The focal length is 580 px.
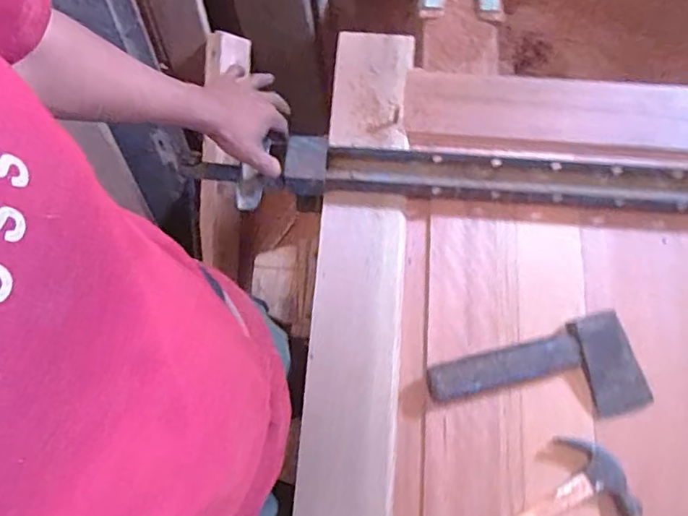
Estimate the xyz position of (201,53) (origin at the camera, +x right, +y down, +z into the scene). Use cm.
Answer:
(-29.5, -42.4, 119.2)

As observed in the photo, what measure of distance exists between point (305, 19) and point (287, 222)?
0.469 meters

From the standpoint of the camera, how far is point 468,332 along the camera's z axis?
71.0 centimetres

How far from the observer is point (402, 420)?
675mm

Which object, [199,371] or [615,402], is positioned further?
[615,402]

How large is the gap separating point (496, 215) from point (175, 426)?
0.559 metres

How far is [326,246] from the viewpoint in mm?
738

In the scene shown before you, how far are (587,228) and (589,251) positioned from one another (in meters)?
0.032

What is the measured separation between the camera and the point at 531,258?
75.2cm

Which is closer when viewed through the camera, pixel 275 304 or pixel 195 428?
pixel 195 428

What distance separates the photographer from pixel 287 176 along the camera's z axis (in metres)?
0.732

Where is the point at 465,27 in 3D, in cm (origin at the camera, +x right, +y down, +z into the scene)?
(21.9, -41.8, 104.2)

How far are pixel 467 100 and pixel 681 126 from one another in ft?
0.994

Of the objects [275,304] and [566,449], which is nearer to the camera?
[566,449]

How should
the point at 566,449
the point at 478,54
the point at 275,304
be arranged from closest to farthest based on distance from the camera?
the point at 566,449, the point at 275,304, the point at 478,54

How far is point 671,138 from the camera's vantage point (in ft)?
2.640

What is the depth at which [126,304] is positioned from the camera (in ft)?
0.880

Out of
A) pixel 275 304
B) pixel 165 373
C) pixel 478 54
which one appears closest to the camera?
pixel 165 373

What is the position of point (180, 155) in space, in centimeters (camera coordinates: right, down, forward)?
(-22.4, -14.1, 78.9)

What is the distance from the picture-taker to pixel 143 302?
283 millimetres

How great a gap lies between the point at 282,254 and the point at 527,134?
0.378 m

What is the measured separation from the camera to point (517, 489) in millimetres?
653

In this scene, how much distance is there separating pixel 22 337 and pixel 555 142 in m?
0.741
